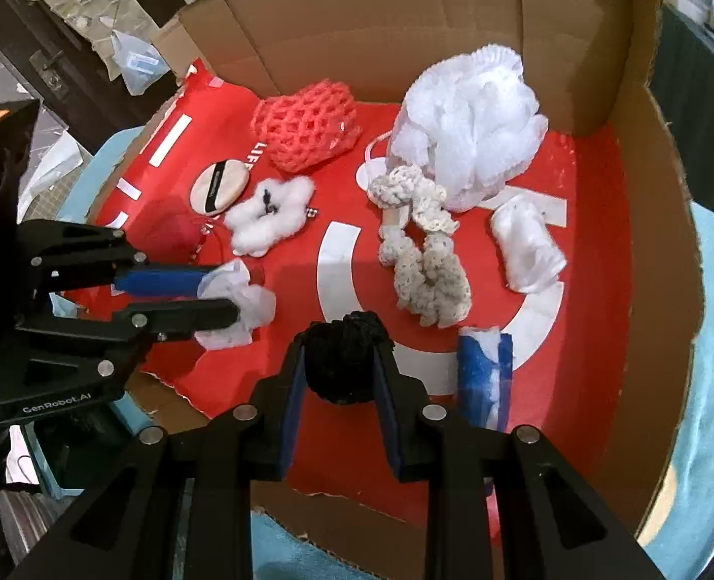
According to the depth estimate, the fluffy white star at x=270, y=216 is 17.4 cm from the camera.
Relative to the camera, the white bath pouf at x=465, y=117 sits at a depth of 12.3 cm.
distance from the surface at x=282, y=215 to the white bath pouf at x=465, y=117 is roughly 11.3 cm
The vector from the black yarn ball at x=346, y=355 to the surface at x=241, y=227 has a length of 11.0 cm.
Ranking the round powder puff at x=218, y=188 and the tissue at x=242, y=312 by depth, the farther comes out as the round powder puff.
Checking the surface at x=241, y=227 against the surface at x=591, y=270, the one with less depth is the surface at x=591, y=270.
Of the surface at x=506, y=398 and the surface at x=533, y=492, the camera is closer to the surface at x=533, y=492.
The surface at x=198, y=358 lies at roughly 17.1 cm from the camera.
